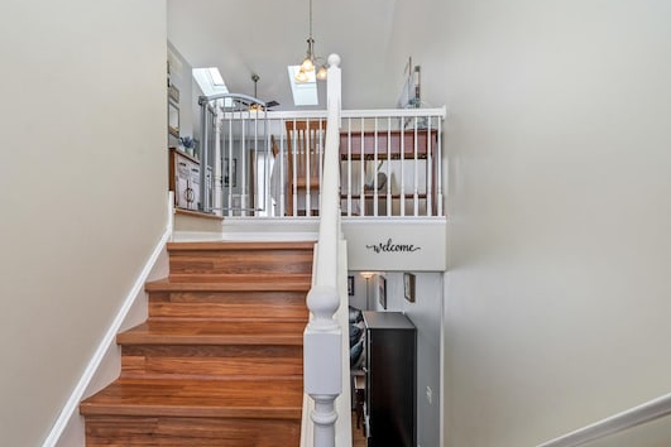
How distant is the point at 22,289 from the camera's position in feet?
3.80

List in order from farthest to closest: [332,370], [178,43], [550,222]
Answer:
[178,43] → [550,222] → [332,370]

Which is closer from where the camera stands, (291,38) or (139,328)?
(139,328)

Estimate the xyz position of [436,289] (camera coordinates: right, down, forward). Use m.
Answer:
(0.84, 0.55, 3.20)

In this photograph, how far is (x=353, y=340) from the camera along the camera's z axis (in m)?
6.49

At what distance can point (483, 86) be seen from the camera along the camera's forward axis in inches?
82.4

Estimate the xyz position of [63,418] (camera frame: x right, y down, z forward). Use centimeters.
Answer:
(-95, 69, 130)

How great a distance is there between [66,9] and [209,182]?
2519 mm

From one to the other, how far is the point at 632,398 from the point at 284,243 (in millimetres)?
1687

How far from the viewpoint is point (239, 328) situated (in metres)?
1.75

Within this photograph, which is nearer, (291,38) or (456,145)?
(456,145)

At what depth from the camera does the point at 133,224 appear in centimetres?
190

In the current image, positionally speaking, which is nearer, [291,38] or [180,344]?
[180,344]

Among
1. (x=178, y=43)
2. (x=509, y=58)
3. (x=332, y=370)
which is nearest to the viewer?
(x=332, y=370)

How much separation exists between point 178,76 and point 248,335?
437 cm

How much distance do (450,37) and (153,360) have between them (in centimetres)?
278

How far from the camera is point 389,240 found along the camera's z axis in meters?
2.86

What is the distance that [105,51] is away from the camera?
167cm

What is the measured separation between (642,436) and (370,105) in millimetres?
7875

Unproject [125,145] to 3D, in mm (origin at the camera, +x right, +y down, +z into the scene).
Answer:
(-1024, -377, 1840)

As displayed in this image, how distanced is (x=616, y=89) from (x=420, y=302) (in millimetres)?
3165

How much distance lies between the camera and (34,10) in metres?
1.27

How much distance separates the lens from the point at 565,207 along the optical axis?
130 cm
